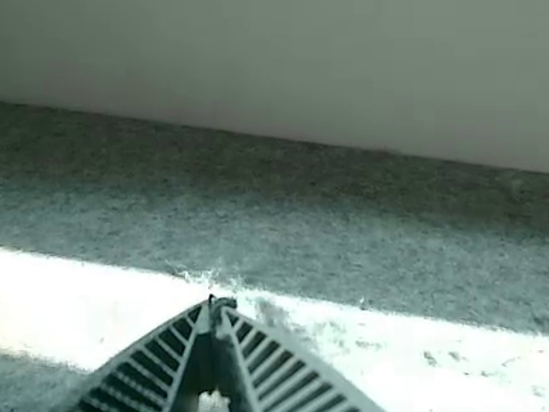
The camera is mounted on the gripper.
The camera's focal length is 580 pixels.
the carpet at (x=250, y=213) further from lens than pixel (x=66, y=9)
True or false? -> False.
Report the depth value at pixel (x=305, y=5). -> About 42.2 cm.
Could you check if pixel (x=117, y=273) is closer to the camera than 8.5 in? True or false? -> False.
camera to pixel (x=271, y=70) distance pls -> About 45.0 cm.
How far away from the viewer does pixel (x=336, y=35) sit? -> About 43.1 cm.
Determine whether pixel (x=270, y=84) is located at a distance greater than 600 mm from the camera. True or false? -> False.
